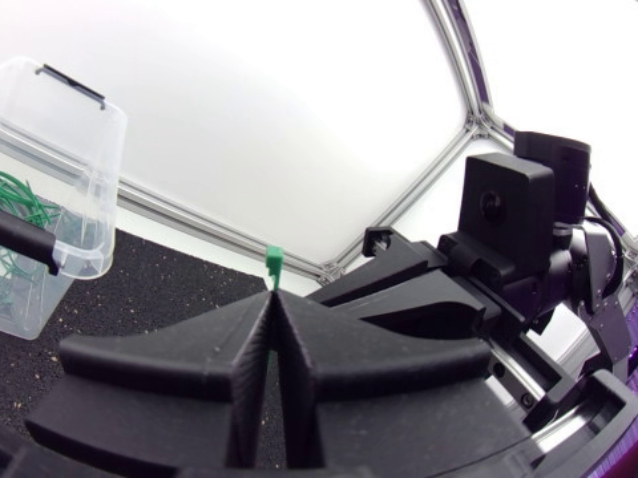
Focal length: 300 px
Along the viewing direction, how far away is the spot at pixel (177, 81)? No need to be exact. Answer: 42 cm
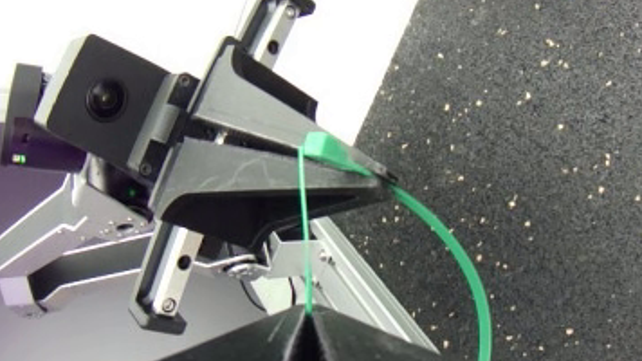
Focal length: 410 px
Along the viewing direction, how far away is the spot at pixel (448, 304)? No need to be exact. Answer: 36 cm
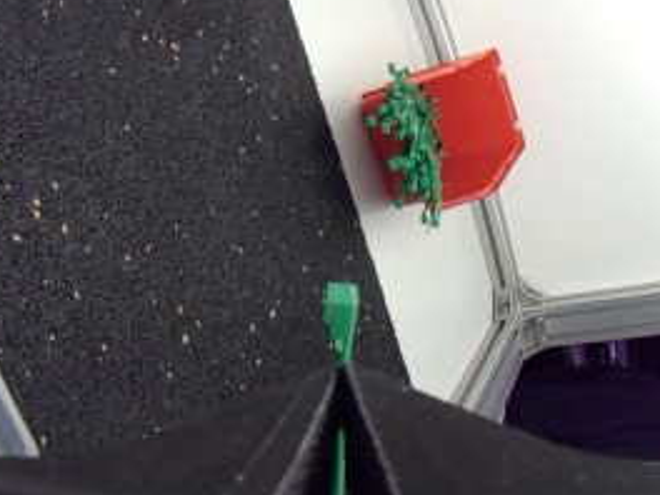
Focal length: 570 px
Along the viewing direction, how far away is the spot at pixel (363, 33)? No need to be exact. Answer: 66 cm
